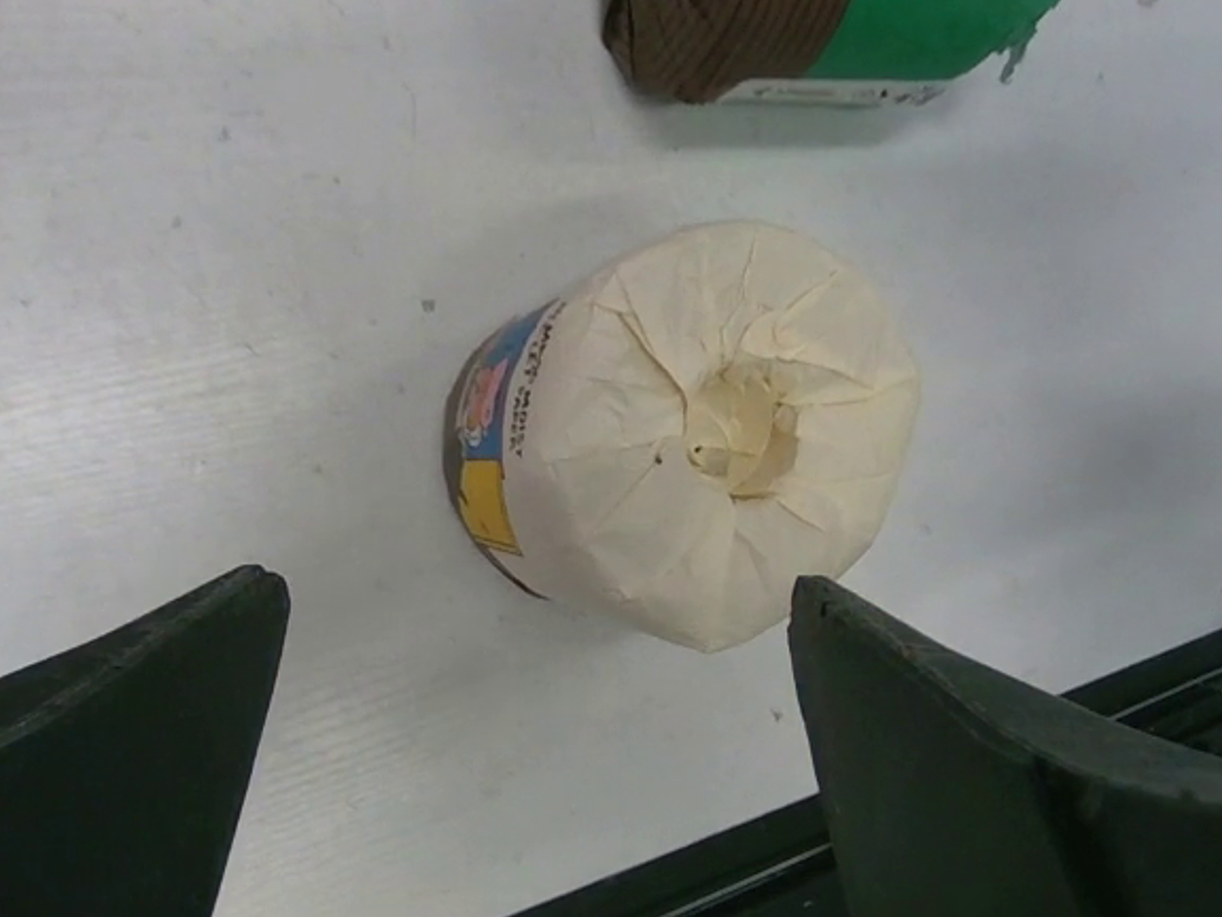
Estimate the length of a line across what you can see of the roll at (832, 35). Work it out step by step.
Actual size ≈ 15.6 cm
Endpoints: (603, 35), (1032, 35)
Size in pixels = 1032 − 603 = 429 px
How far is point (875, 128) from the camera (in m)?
0.393
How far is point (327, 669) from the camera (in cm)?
31.3
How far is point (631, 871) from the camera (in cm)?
35.2
